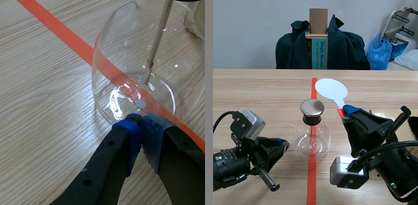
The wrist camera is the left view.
**Question:** Please determine how far apart point column 177, row 144 and point column 170, row 179 are.
1: 0.039 m 2: 0.021 m
**Answer:** 2

**Question:** How far does the camera sit from point column 72, row 126?
1: 0.072 m 2: 0.186 m 3: 0.116 m
**Answer:** 2

**Question:** please estimate depth for point column 64, row 70
1: 0.453 m 2: 0.222 m
**Answer:** 2

**Question:** Which is the closer of the two, point column 98, row 158 or point column 132, row 131?
1: point column 132, row 131 2: point column 98, row 158
**Answer:** 2

**Question:** Please determine how far apart point column 72, row 126 and point column 132, row 131 are.
1: 0.150 m 2: 0.254 m 3: 0.089 m
**Answer:** 3

